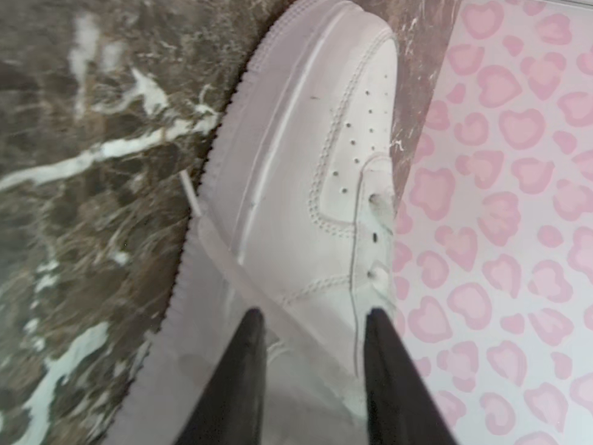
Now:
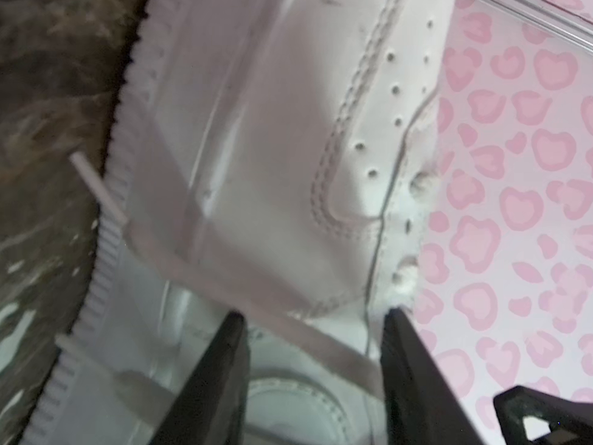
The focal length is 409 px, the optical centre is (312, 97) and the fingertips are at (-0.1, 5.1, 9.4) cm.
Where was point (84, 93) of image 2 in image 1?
[172, 223]
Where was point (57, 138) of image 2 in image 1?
[163, 248]
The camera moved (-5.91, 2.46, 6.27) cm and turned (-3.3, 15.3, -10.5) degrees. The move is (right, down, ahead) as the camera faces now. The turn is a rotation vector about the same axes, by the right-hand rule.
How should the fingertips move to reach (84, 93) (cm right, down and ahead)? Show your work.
Same point in image 1: (172, 223)
Lens distortion: small, but non-square pixels can throw off triangulation
Depth by eye ≈ 8.4 cm
Right of the camera = (x − centre x) × depth / focal length = (84 − 312) × 8.4 / 409 = -4.7 cm
Down from the camera = (y − centre y) × depth / focal length = (93 − 97) × 8.4 / 409 = -0.1 cm
From the fingertips = (right, down, depth) − fingertips = (-4.7, -0.1, 8.4) − (-0.1, 5.1, 9.4) = (-4.6, -5.2, -1.0) cm
If I closed now, would that point be between the fingertips? no
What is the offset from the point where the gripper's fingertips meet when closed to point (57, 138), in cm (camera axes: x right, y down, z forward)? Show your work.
Same point in image 1: (163, 248)
Lens distortion: small, but non-square pixels can throw off triangulation
Depth by eye ≈ 8.2 cm
Right of the camera = (x − centre x) × depth / focal length = (57 − 312) × 8.2 / 409 = -5.1 cm
Down from the camera = (y − centre y) × depth / focal length = (138 − 97) × 8.2 / 409 = 0.8 cm
From the fingertips = (right, down, depth) − fingertips = (-5.1, 0.8, 8.2) − (-0.1, 5.1, 9.4) = (-5.0, -4.3, -1.2) cm
If I closed now, would that point be between the fingertips? no
